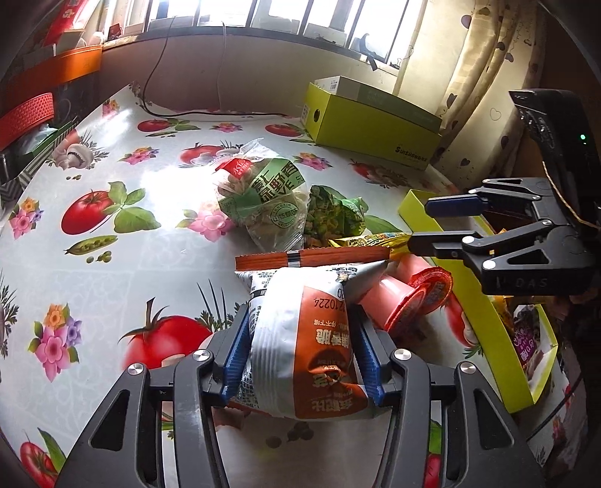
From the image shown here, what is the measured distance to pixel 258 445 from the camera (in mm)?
88

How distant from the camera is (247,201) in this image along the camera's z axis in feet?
0.575

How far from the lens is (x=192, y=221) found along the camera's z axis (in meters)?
0.181

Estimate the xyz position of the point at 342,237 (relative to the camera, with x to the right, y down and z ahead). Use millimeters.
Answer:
(32, -11, 168)

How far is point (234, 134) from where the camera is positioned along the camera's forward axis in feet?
1.098

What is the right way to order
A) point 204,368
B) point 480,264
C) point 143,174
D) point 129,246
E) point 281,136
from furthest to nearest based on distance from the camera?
1. point 281,136
2. point 143,174
3. point 129,246
4. point 480,264
5. point 204,368

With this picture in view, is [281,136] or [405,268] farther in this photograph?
[281,136]

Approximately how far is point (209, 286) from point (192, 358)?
0.077m

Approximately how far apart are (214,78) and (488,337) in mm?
720

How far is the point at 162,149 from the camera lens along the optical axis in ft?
0.848

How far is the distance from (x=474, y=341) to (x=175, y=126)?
52.1cm

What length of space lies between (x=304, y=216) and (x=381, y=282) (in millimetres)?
68

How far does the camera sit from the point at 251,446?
3.39 inches

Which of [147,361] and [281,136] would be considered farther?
[281,136]

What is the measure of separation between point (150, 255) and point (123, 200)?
0.088 metres

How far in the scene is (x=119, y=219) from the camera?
0.161 m

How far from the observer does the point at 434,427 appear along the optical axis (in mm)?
104

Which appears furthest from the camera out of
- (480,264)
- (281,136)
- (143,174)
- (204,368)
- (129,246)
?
(281,136)

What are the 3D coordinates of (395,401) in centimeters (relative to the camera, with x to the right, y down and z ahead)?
(3.2, 5.0, 6.1)

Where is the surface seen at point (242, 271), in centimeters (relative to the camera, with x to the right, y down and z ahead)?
(-3.3, 1.1, 13.0)

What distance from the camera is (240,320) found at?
10.0 cm

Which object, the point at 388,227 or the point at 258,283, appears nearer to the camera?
the point at 258,283

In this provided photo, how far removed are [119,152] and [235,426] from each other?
1.172 feet
